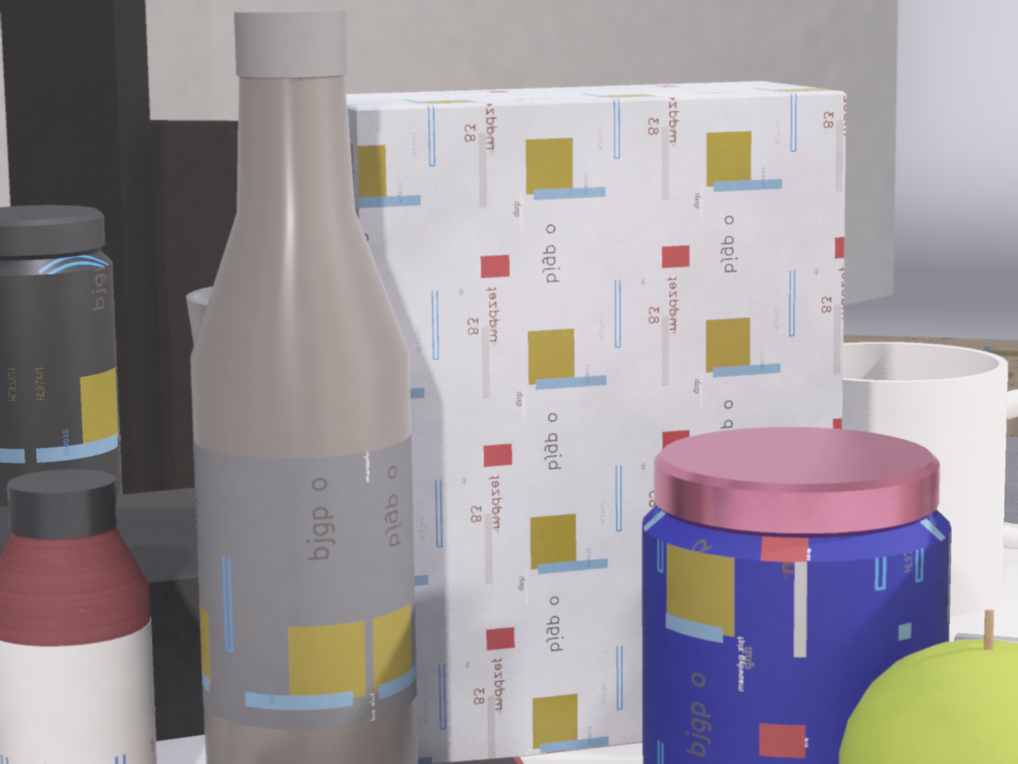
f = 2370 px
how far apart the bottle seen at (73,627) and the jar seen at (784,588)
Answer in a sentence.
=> From the bottle seen at (73,627) to the jar seen at (784,588) it is 19.4cm.
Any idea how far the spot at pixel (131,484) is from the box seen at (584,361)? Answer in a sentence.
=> The spot at pixel (131,484) and the box seen at (584,361) are 211.2cm apart.
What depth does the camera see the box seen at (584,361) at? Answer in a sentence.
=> The box seen at (584,361) sits 72.0cm from the camera.
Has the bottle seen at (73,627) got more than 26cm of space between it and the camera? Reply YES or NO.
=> YES
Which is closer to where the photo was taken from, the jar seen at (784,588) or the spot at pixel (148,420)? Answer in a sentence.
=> In the comparison between the jar seen at (784,588) and the spot at pixel (148,420), the closer to the camera is the jar seen at (784,588).
